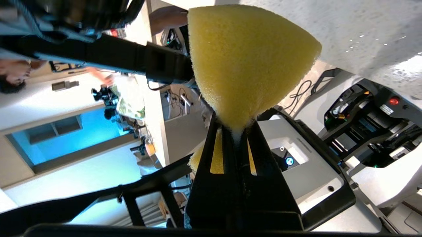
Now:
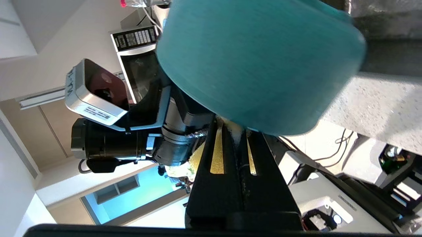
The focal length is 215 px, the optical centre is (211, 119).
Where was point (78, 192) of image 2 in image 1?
[4, 128]
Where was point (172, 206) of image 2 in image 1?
[120, 151]
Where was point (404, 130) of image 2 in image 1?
[394, 63]
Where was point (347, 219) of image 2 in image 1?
[300, 160]
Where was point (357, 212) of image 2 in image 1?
[312, 153]
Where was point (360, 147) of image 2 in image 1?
[310, 104]
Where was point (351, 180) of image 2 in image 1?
[306, 127]
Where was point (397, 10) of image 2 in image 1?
out of view
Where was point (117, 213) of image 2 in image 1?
[54, 155]
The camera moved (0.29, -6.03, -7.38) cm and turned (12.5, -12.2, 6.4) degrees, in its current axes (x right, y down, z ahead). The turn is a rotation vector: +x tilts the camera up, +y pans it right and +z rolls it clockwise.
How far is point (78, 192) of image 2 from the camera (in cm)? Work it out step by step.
Match in image 1: (4, 128)
Lens distortion: small
With the camera's turn undone = (4, 128) rotated by (-12.5, 12.2, -6.4) degrees = (76, 189)
Disparity in y = 189 − 192 = -3 px, too small to triangulate
Depth by eye ≈ 289.9 cm
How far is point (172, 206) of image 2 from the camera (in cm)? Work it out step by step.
Match in image 1: (120, 151)
Lens distortion: small
With the camera's turn undone = (120, 151) rotated by (-12.5, 12.2, -6.4) degrees = (173, 205)
Disparity in x = 173 − 172 = 1 px, too small to triangulate
Depth by eye ≈ 348.1 cm
